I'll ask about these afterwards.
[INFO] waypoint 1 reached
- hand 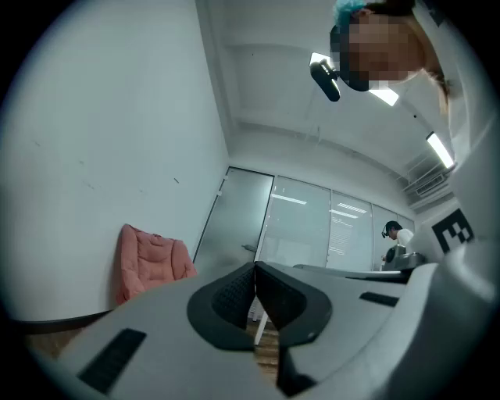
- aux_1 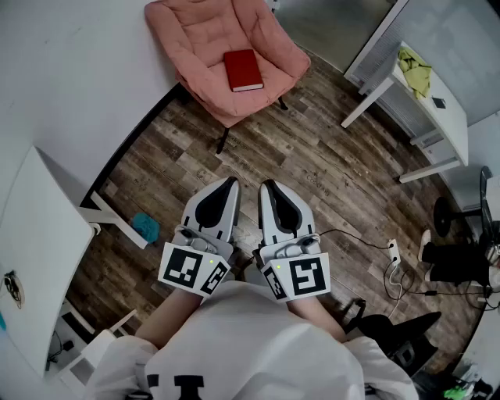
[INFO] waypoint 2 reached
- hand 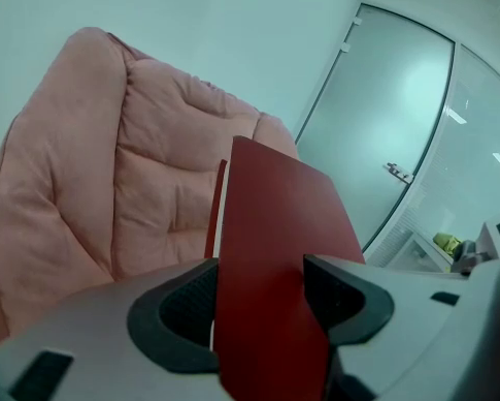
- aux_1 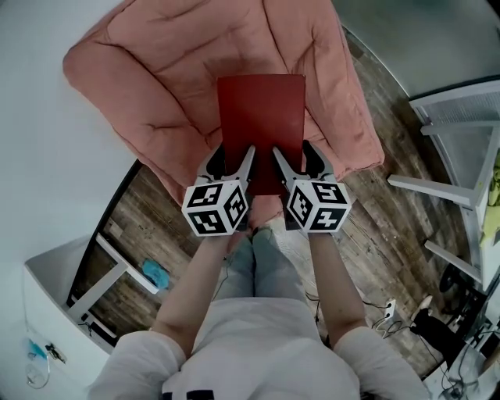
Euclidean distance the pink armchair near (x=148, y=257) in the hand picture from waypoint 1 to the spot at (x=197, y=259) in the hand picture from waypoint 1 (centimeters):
103
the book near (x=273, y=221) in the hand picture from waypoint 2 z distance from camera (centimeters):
11
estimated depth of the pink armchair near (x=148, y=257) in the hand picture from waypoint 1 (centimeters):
68
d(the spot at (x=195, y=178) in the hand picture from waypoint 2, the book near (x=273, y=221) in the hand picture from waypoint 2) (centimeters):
29
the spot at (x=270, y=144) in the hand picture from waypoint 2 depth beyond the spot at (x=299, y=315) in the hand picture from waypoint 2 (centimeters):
37
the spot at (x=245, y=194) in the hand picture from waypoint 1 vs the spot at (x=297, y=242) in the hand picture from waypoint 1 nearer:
spot at (x=297, y=242) in the hand picture from waypoint 1
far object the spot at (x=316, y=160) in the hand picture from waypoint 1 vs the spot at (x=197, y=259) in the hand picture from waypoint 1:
spot at (x=316, y=160) in the hand picture from waypoint 1
